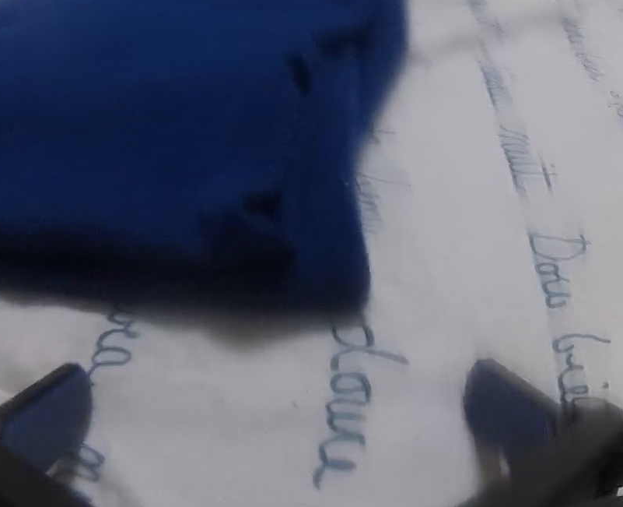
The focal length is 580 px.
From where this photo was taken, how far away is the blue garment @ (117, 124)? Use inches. 7.4 in
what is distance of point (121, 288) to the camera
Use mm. 168 mm
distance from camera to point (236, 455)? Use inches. 5.4 in
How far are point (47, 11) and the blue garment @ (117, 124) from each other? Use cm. 12.3 cm
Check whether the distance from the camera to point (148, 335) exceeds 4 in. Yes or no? Yes
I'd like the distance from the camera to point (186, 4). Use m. 0.264 m
